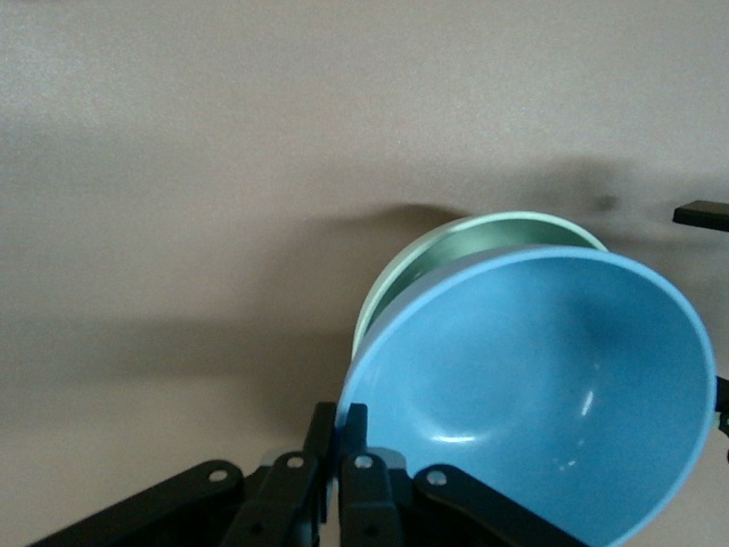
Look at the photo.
I wonder if the spot at (494, 327) is further away from the camera than the spot at (467, 212). Write 1 for yes and 0 for no.
0
Find the distance between the spot at (5, 218) and the camera. Measure in metres. Round it.
0.19
does the spot at (619, 162) sit closer to the lens than the spot at (515, 478) does
Write 1 for yes and 0 for no.
0
In this picture, how far from the camera is the spot at (455, 153)? Measure in metres. Round it.
0.22
dist the spot at (494, 327) to the spot at (467, 212)? Measure in metres. Round it.
0.07
What's the straight distance from the spot at (5, 218) over to the spot at (455, 153)? Measure in metres. Round it.
0.21
depth of the spot at (210, 417)
Measure in metres. Round it.
0.23
What distance is there between the spot at (210, 417) and the spot at (619, 162)? Measure in metres. Round it.
0.26
